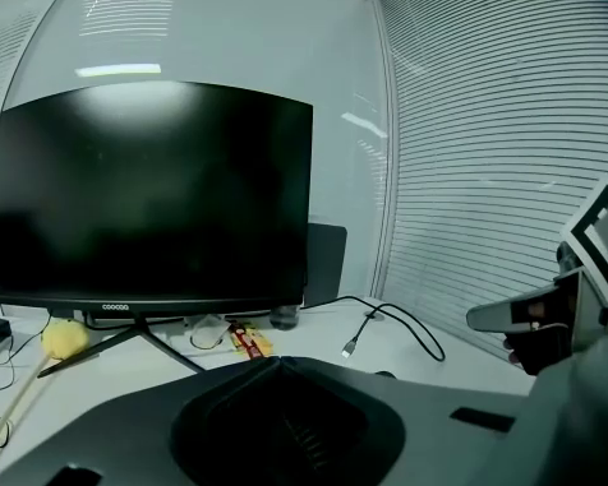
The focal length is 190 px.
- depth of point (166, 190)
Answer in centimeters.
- Roughly 22.5cm from the viewpoint.
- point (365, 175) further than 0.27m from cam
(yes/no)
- yes
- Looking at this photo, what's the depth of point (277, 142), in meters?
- The depth is 0.292m.
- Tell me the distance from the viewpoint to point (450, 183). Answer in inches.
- Close to 21.0in.
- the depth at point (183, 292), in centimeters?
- Point (183, 292) sits about 24.3cm away.
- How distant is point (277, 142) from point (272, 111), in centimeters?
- It's about 5.4cm.
